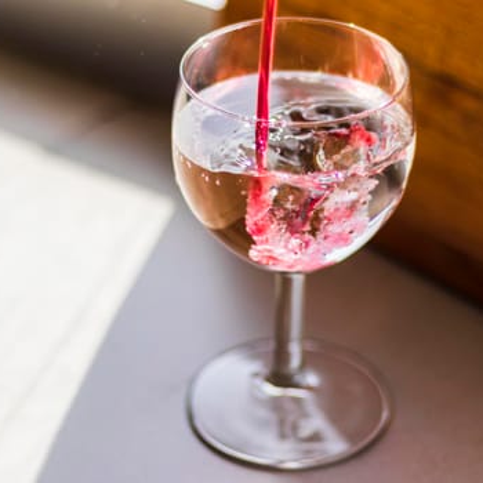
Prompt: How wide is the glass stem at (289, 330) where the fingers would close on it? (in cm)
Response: 0.8 centimeters.

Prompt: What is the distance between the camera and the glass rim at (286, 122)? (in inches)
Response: 21.9 inches.

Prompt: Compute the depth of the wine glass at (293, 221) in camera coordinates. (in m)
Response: 0.566 meters.

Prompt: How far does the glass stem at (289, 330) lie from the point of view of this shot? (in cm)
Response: 62.9 centimeters.

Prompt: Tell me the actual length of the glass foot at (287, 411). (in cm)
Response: 6.5 centimeters.

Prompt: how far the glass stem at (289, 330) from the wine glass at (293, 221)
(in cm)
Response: 7.2 centimeters.

